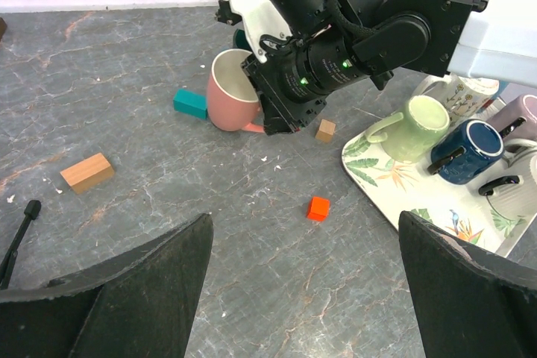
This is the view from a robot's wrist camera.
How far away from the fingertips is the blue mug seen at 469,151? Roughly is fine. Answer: about 45 centimeters
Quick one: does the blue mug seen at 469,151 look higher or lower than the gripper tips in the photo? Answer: higher
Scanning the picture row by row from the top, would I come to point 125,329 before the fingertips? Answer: no
